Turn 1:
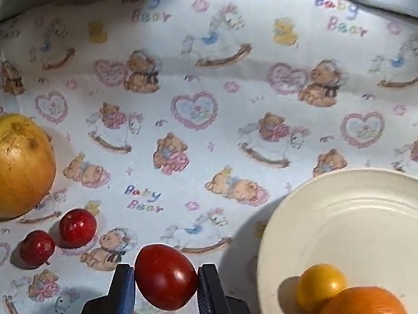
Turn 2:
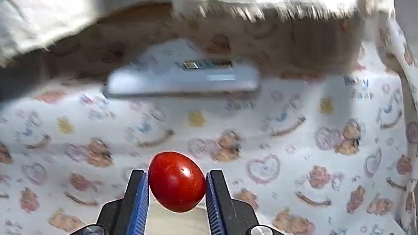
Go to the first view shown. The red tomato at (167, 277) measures 2.7 cm across.
